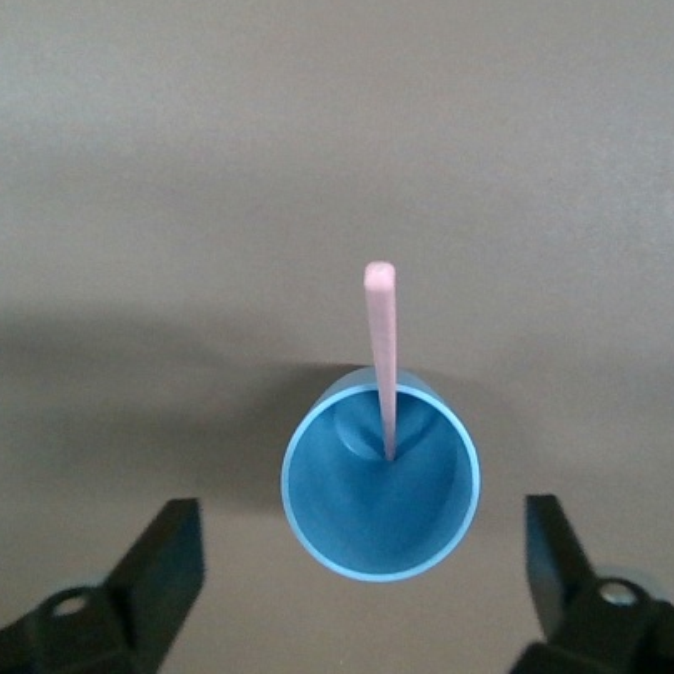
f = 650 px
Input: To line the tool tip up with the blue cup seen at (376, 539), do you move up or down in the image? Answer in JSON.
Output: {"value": "down"}
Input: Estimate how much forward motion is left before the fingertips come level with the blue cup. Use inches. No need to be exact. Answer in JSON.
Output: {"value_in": 5}
